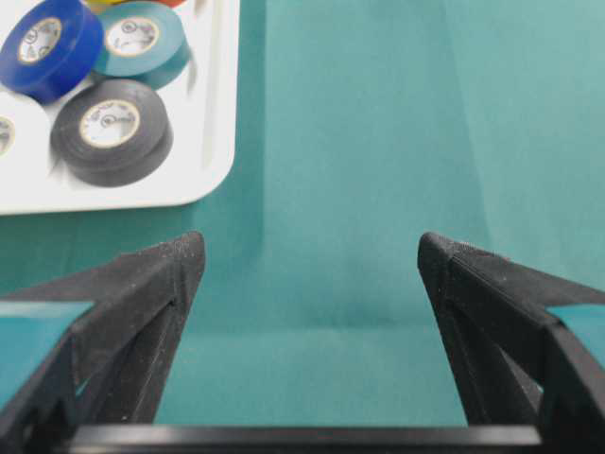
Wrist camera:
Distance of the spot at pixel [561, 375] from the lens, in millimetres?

90 millimetres

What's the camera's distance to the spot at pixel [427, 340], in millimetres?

318 millimetres

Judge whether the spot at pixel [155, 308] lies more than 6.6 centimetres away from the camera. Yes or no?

yes

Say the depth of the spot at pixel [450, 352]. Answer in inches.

5.6 inches

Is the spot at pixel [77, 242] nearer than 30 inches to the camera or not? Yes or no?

yes

